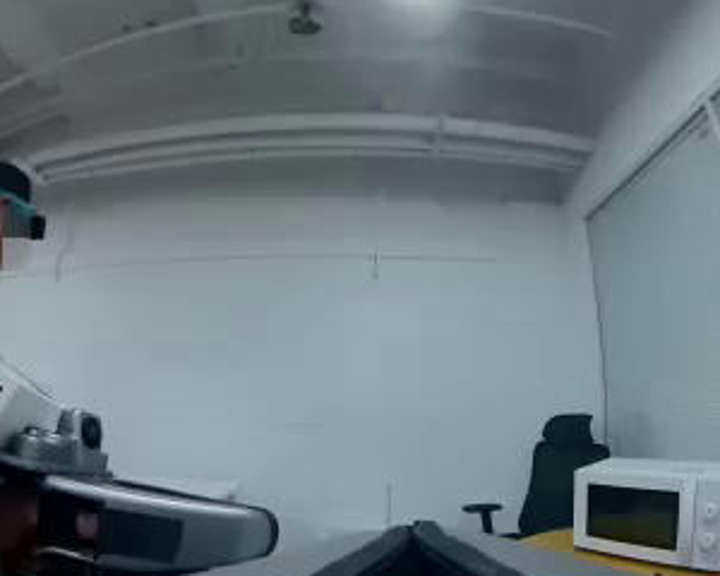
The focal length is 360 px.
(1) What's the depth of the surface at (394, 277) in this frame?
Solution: 2.30m
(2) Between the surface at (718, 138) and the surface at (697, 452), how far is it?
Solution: 1.29m
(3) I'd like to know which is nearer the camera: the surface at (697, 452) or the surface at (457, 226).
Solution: the surface at (697, 452)
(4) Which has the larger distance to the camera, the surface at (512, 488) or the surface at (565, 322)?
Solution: the surface at (565, 322)
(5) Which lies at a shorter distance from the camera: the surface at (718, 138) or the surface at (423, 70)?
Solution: the surface at (718, 138)
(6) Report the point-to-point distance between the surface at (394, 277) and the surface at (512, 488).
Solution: 1.51m
